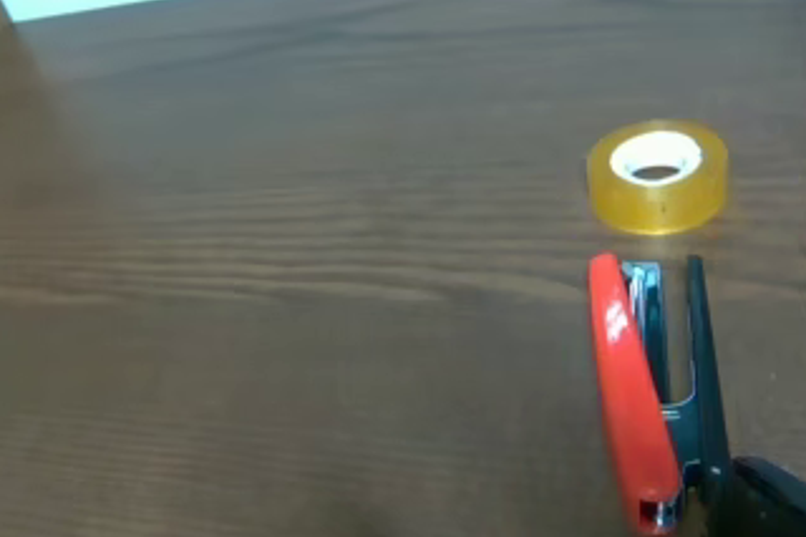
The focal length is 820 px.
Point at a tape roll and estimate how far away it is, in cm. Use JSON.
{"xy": [658, 162], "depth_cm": 34.2}
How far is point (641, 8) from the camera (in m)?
0.471
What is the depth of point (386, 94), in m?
0.473
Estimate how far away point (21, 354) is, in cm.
38.1
